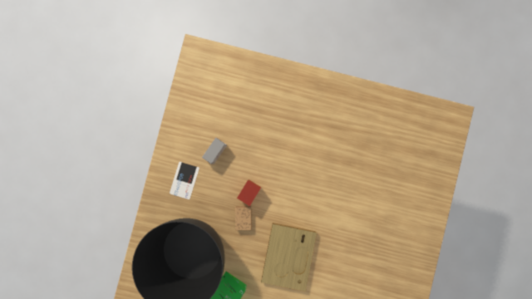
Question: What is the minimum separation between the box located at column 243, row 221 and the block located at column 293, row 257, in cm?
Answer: 5.0 centimeters

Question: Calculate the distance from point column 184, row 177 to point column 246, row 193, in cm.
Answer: 17.5 centimeters

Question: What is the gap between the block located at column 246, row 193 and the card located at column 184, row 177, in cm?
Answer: 11.7 centimeters

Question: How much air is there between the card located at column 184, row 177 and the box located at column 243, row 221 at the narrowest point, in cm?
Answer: 11.9 centimeters

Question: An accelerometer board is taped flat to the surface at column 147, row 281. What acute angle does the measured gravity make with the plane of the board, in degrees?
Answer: 5°

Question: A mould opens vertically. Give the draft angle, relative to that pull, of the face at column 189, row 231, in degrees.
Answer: 90°

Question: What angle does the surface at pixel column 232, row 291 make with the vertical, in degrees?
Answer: 58°

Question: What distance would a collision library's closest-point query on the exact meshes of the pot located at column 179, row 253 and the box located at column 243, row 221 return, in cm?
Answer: 4.2 centimeters

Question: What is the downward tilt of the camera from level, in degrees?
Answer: 88°

